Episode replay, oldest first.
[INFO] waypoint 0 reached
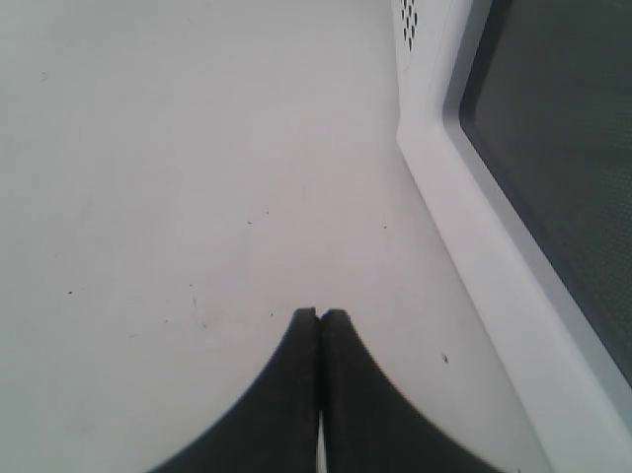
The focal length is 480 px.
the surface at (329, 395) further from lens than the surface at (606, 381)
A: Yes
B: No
B

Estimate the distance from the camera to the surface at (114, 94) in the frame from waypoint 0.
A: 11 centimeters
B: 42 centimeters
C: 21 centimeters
B

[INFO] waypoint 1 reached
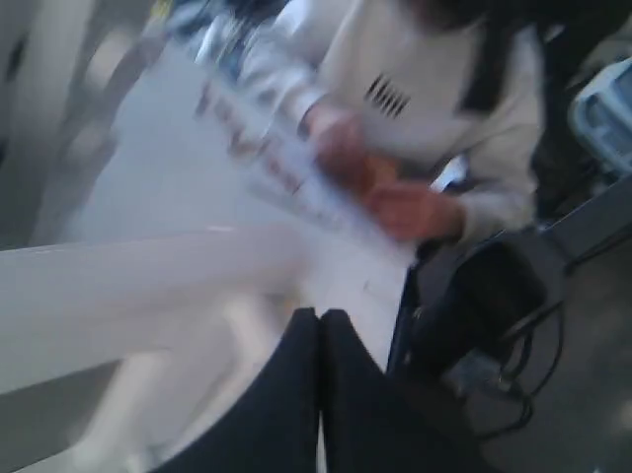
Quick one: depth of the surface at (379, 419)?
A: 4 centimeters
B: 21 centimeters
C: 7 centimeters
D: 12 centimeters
C

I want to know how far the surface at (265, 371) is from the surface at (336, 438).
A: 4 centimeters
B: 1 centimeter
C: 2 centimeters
C

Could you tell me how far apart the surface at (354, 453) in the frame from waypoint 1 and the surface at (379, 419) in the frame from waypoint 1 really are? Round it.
1 centimeter.

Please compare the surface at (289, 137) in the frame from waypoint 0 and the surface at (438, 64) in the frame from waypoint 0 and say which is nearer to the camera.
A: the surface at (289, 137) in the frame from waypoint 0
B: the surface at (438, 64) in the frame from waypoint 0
B

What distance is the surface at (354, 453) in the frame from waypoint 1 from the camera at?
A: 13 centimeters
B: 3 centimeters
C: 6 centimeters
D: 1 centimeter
C

